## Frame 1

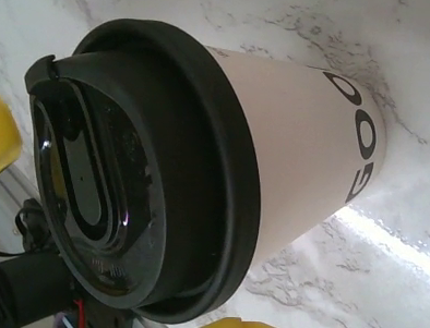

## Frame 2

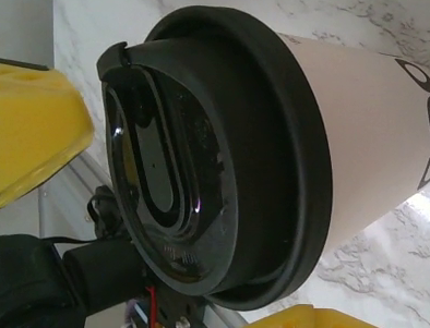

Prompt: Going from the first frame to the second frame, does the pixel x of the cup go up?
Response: yes

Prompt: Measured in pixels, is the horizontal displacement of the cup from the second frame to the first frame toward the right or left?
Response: left

